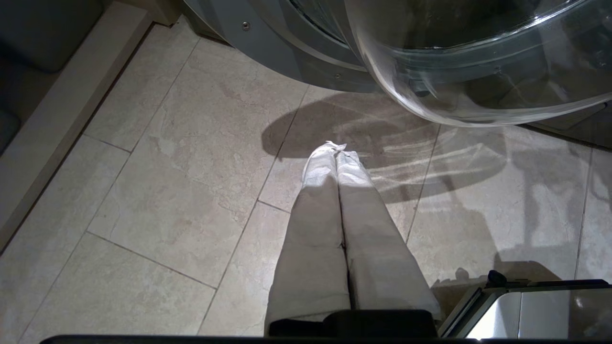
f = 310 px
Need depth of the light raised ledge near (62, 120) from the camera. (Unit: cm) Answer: 75.4cm.
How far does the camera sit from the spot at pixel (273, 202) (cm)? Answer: 70.0cm.
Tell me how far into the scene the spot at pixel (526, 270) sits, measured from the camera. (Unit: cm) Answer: 63.1cm.
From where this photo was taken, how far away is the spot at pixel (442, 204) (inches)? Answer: 26.8in.
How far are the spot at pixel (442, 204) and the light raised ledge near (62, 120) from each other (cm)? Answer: 92.1cm.
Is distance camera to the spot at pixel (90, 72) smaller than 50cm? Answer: No.
